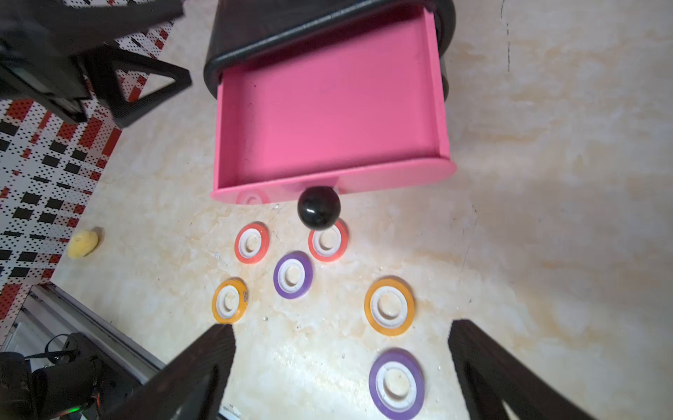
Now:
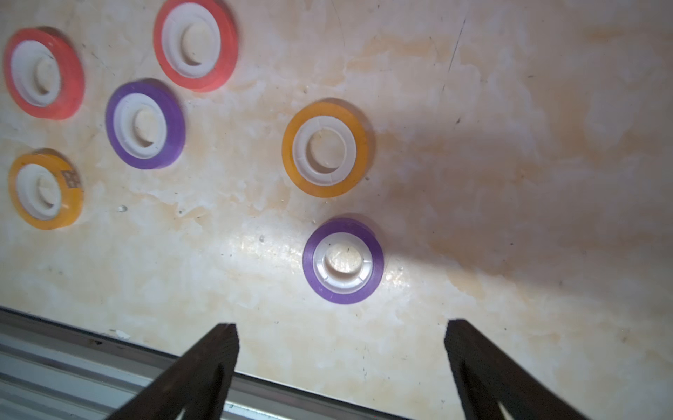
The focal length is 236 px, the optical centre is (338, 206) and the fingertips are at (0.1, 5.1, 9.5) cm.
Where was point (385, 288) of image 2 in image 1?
[425, 414]
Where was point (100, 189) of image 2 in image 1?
[257, 304]
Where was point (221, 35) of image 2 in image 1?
[341, 237]
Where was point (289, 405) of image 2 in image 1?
out of view
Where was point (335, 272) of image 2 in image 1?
[389, 392]
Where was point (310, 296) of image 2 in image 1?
[370, 408]
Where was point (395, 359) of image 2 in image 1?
out of view
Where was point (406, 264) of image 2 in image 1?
[441, 397]
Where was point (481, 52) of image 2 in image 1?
[480, 264]
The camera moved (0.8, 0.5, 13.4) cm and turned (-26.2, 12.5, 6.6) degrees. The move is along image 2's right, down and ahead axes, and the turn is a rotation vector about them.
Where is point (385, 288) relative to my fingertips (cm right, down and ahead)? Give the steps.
In image 1: (425, 414)
Lens distortion: small, but non-square pixels can throw off triangulation
Depth ~ 16.4 cm
Right of the camera ~ 3.3 cm
Down from the camera ~ 5.3 cm
Offset = (right, down, depth) - fingertips = (3.3, 5.3, 16.4) - (0.1, 5.1, 9.5) = (3.2, 0.2, 6.9) cm
Between the fingers? no
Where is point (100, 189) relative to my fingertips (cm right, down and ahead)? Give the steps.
In image 1: (257, 304)
Lens distortion: small
Corrected for the turn = (257, 304) rotated by (26.2, -12.5, -6.6) degrees = (210, 206)
Parallax in x = 210 - 100 = 110 px
Pixels from centre = 210 - 338 = -128 px
Depth = (focal length * move right - pixels from centre * move ahead) / parallax = (236 * 0.8 - (-128) * 13.4) / 110 = (188.8 - (-1715.2)) / 110 = 1904 / 110 = 17.3 cm
Right of the camera = (x - centre x) * depth / focal length = (100 - 338) * 17.3 / 236 = -17.4 cm
Down from the camera = (y - centre y) * depth / focal length = (189 - 206) * 17.3 / 236 = -1.2 cm
Offset = (right, down, depth) - fingertips = (-17.4, -1.2, 17.3) - (0.1, 5.1, 9.5) = (-17.5, -6.3, 7.8) cm
Between the fingers? no
